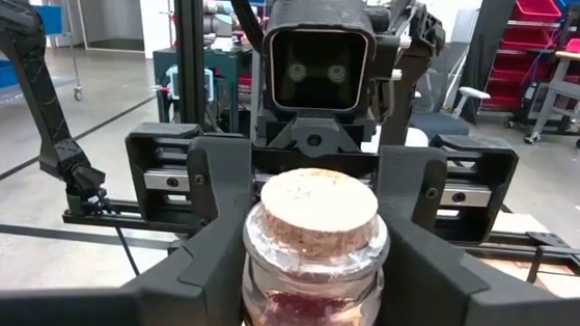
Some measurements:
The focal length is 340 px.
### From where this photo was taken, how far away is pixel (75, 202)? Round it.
About 0.7m from the camera.

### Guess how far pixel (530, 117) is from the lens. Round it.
Close to 4.0m.

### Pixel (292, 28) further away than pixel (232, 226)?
yep

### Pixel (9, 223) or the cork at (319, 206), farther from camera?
Pixel (9, 223) is farther.

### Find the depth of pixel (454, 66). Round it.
Approximately 3.9m.

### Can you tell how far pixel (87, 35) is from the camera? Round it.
Depth: 5.7m.

